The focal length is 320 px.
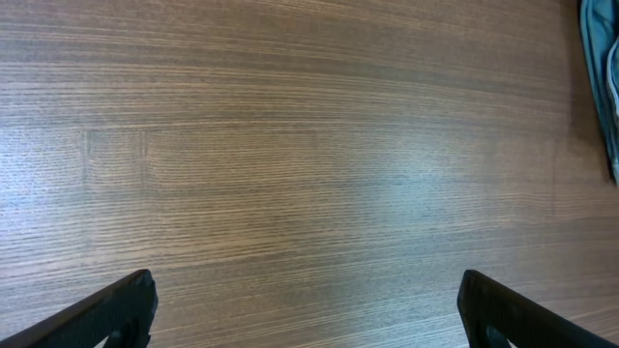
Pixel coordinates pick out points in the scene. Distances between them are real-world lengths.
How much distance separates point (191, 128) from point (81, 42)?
9.3 cm

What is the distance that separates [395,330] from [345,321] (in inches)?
2.14

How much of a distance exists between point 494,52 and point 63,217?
43.2cm

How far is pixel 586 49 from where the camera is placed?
395mm

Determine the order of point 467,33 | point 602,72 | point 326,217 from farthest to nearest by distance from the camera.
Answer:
point 602,72, point 467,33, point 326,217

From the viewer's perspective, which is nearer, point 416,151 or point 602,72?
point 416,151

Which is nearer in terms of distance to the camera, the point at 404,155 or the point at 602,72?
the point at 404,155

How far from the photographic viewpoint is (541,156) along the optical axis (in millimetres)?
370

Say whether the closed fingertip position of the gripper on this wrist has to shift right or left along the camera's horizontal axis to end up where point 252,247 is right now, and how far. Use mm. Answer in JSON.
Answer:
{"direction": "left", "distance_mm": 45}

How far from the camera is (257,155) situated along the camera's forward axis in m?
0.257

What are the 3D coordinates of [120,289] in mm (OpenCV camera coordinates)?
(-48, 29, 78)

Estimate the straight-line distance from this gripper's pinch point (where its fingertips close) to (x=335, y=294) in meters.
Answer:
0.196

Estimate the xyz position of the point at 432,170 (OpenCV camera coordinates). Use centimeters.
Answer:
(12.3, -0.4, 31.5)

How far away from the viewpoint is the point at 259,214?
0.839 feet

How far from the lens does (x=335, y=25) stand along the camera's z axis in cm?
28.3

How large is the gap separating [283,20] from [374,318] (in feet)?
0.911

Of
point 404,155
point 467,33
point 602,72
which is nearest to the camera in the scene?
point 404,155

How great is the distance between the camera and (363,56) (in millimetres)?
292

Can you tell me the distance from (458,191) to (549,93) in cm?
18.7

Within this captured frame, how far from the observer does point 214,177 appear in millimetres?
245

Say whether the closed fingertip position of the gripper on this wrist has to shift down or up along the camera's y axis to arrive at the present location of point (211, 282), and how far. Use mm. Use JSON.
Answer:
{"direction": "down", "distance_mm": 50}

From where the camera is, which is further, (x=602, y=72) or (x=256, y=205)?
(x=602, y=72)

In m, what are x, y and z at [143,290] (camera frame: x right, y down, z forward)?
(-0.047, 0.033, 0.088)

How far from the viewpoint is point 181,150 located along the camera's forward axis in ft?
0.779

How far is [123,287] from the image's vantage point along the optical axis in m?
0.079

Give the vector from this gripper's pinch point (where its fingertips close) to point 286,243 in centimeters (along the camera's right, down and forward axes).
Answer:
(-1.9, 2.3, 16.8)

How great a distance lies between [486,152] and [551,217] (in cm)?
12.9
